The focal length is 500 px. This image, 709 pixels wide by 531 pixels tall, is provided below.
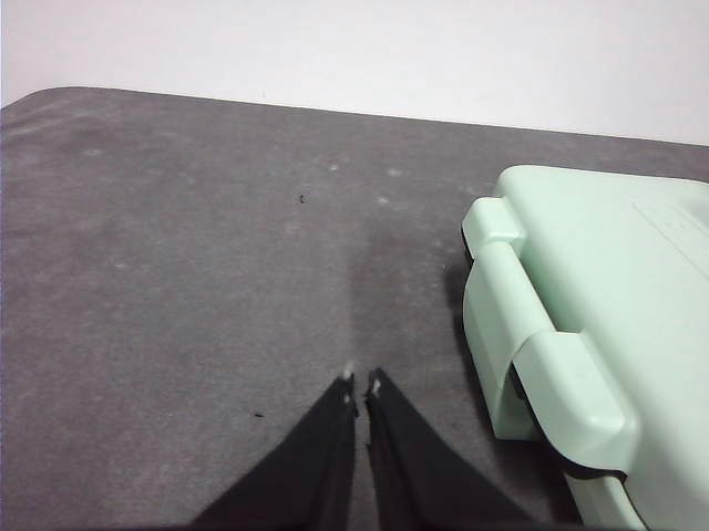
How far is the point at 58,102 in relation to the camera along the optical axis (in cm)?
60.0

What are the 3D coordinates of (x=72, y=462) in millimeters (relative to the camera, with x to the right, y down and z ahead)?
(-127, 86, 221)

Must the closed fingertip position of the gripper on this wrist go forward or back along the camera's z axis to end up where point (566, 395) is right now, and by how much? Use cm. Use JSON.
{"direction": "forward", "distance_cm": 6.0}

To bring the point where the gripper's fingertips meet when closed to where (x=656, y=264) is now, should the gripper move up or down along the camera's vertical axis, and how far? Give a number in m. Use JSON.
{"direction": "up", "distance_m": 0.030}

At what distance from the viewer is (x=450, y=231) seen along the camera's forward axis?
0.434 m

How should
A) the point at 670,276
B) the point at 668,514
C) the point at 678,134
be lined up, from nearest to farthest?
1. the point at 668,514
2. the point at 670,276
3. the point at 678,134

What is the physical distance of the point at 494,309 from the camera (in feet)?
0.809

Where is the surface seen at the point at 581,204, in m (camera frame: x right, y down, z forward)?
(0.127, -0.036, 0.293)

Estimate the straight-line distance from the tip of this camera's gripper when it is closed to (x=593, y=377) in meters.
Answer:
0.106

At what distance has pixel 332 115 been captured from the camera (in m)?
0.670

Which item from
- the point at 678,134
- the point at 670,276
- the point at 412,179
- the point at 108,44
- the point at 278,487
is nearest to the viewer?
the point at 278,487

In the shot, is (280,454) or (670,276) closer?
(280,454)

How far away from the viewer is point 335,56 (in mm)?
647

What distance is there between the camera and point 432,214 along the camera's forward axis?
459 millimetres

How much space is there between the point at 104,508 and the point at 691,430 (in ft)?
0.721

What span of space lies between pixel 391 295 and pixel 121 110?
0.447 meters

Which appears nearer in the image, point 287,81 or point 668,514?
point 668,514

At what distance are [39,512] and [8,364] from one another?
9.5cm

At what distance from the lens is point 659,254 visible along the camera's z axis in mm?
251

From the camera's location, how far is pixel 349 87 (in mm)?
670

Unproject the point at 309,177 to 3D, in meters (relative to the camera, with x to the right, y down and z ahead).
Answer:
(-0.052, -0.087, 0.495)

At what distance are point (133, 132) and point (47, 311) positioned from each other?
307 millimetres

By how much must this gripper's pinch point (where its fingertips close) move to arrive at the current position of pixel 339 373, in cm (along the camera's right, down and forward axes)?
(-1.4, 3.1, 15.8)

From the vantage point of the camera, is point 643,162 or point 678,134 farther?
point 678,134

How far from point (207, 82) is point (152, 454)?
0.546 metres

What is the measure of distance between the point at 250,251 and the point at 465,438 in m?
0.206

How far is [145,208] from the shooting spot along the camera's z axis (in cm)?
40.9
